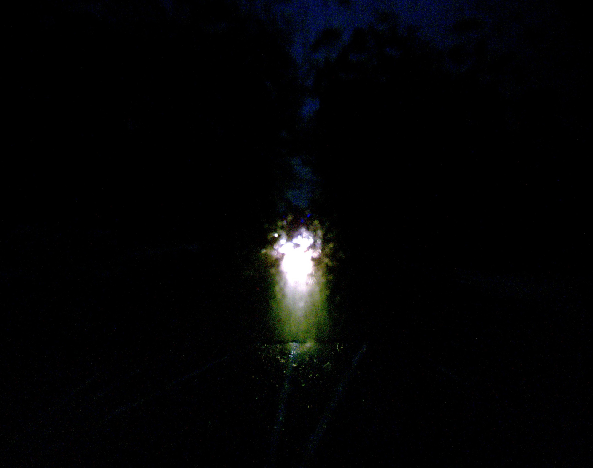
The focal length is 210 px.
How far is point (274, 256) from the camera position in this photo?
15.9 meters

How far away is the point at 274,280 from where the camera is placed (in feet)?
26.0

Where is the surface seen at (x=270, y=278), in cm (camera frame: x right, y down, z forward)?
(-110, 169, 841)

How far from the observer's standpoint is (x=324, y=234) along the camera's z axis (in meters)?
71.6

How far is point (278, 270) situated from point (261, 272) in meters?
0.81

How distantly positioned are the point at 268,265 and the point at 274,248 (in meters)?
13.7

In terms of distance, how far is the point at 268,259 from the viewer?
1387 cm

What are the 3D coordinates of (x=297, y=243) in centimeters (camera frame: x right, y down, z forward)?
(2, 61, 1918)

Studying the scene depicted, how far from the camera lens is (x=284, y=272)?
9.67m

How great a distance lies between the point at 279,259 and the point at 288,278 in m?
7.01

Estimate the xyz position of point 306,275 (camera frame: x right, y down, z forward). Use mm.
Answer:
(383, 1666, 8807)

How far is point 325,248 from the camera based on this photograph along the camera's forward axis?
77.5 ft

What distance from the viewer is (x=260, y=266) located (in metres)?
11.0

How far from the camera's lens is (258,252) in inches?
529

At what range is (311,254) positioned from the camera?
17.6 meters

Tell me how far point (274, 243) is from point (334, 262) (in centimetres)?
1562

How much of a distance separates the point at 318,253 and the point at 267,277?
418 inches
